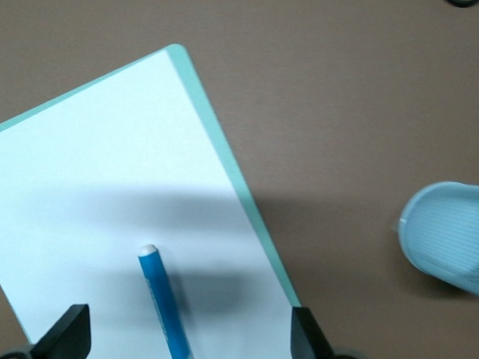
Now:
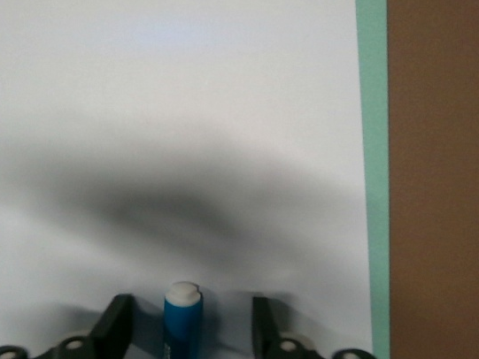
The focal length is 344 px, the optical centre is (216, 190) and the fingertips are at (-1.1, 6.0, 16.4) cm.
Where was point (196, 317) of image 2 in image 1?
[156, 259]
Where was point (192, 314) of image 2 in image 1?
[153, 258]
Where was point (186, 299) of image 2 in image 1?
[147, 252]
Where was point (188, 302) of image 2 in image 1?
[148, 253]
